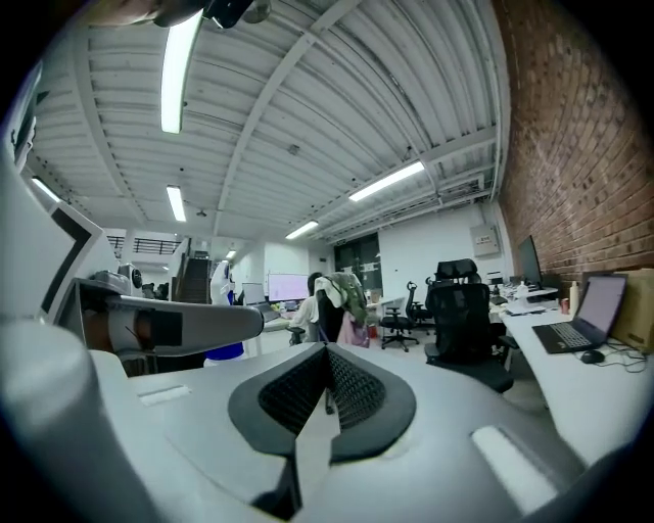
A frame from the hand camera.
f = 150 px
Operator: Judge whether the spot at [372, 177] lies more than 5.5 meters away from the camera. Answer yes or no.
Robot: no
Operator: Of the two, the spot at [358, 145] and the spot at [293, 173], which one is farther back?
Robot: spot at [293, 173]
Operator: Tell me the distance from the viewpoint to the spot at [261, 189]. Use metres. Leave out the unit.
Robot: 2.36
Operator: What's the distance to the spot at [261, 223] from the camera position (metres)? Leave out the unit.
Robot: 3.44
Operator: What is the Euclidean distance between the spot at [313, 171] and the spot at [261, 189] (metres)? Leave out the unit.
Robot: 0.96
